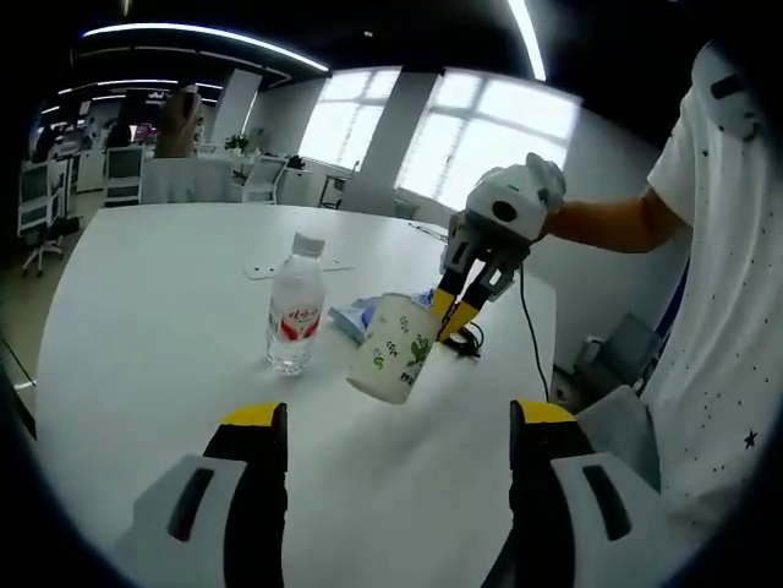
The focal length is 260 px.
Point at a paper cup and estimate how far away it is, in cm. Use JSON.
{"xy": [400, 333], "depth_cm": 20.7}
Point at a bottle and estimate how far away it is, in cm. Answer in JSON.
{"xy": [297, 287], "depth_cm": 24.2}
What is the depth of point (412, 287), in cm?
70.5
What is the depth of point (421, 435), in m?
0.281
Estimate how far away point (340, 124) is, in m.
3.387
